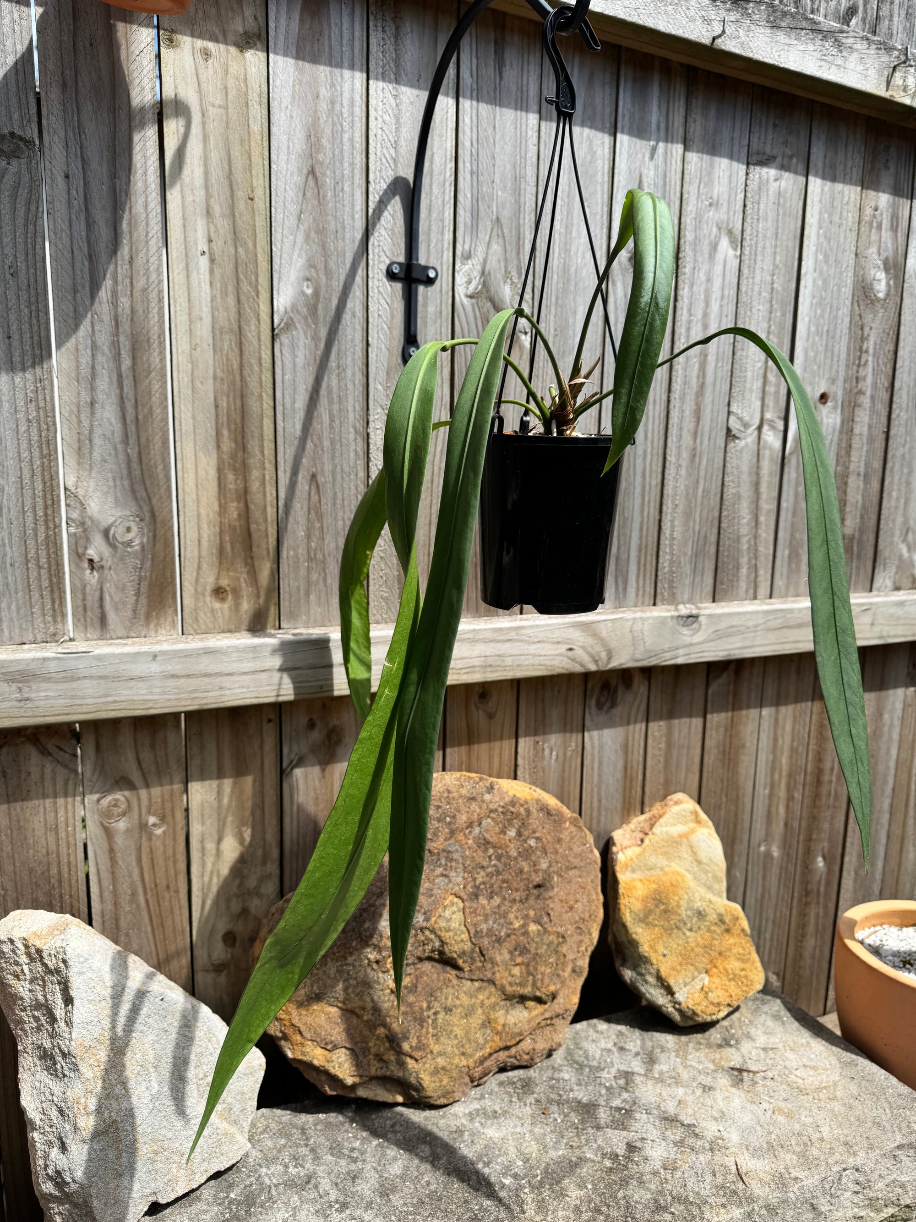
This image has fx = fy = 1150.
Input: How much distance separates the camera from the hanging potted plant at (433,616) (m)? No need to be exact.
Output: 0.86 m.
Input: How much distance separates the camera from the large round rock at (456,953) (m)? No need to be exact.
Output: 1.27 m.
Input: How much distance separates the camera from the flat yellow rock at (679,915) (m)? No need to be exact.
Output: 1.44 m.
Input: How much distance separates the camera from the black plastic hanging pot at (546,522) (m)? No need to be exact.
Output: 1.05 m.
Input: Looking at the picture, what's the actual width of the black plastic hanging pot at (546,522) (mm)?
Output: 121 mm.
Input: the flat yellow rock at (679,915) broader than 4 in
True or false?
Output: True.
